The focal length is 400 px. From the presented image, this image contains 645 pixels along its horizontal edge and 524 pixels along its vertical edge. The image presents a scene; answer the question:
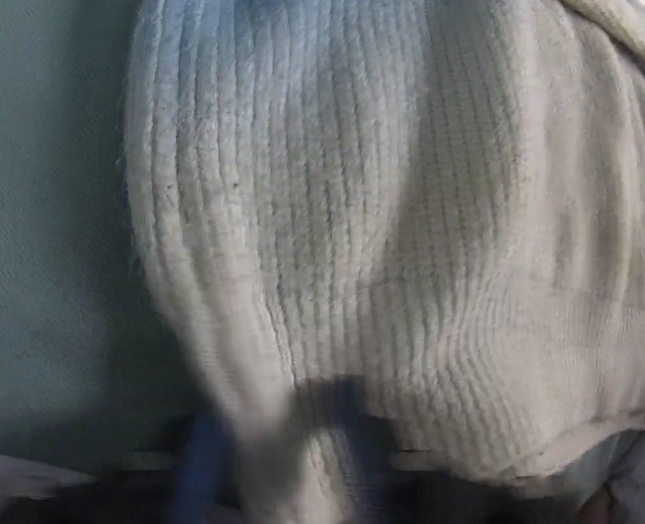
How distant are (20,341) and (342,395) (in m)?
0.093

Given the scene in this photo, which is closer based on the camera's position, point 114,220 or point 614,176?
point 114,220

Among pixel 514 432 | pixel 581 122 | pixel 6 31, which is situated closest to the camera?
pixel 6 31

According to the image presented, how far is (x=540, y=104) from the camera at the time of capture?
16.0 cm

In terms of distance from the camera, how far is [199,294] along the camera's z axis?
0.094 meters

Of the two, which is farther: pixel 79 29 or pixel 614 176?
pixel 614 176

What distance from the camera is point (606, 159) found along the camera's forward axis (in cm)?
19.4

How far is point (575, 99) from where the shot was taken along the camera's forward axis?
0.597 feet

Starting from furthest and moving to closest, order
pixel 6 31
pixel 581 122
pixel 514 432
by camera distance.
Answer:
1. pixel 581 122
2. pixel 514 432
3. pixel 6 31

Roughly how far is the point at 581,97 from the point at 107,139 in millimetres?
244

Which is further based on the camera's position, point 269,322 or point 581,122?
point 581,122

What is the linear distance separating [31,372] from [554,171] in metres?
0.224

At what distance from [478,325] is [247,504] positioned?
96 mm

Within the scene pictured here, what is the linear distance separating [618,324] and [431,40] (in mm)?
198

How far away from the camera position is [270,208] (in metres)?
0.103

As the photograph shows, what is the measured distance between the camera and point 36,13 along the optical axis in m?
0.086

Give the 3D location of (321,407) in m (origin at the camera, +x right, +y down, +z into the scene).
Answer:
(0.000, 0.041, 0.108)

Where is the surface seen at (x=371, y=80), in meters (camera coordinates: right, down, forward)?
(0.017, -0.058, 0.116)

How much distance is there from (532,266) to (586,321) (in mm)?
68

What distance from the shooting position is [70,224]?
92 millimetres

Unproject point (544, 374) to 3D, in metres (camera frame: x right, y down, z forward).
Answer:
(0.099, 0.048, 0.151)

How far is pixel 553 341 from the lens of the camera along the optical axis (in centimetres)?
15.9

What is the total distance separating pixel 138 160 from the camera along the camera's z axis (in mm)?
90
